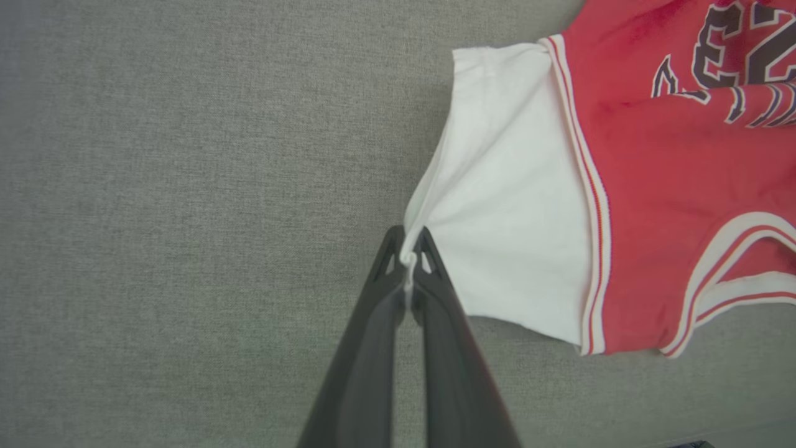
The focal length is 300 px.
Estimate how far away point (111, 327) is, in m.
0.140
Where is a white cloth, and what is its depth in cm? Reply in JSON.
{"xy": [499, 200], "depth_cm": 15.1}
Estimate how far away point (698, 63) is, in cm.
21.1
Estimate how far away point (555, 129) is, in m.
0.162
